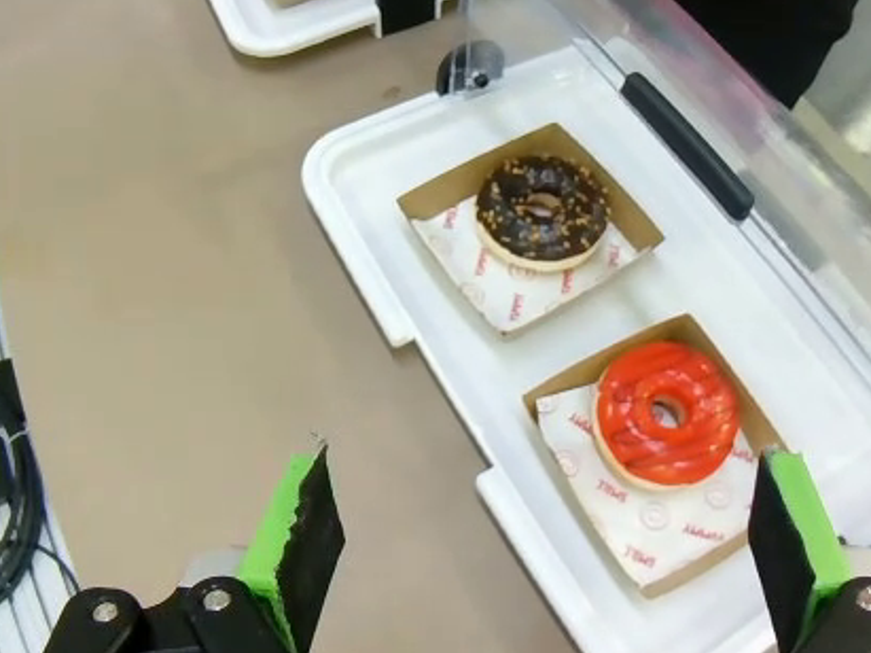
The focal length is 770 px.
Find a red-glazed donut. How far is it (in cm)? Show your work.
Pixel: (662, 374)
Endpoints: (666, 342), (666, 486)
Apparent span = 486 - 342 = 144 px
True span ≈ 9.1 cm
Distance = focal length × true span / apparent span = 770 × 9.1 / 144 = 48.7 cm
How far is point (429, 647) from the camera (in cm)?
40.2
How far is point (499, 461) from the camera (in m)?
0.460
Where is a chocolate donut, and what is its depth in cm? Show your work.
Pixel: (539, 204)
Endpoints: (477, 214), (609, 214)
Apparent span = 609 - 477 = 132 px
True span ≈ 9.2 cm
Distance = focal length × true span / apparent span = 770 × 9.2 / 132 = 53.7 cm
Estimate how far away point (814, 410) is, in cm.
50.3
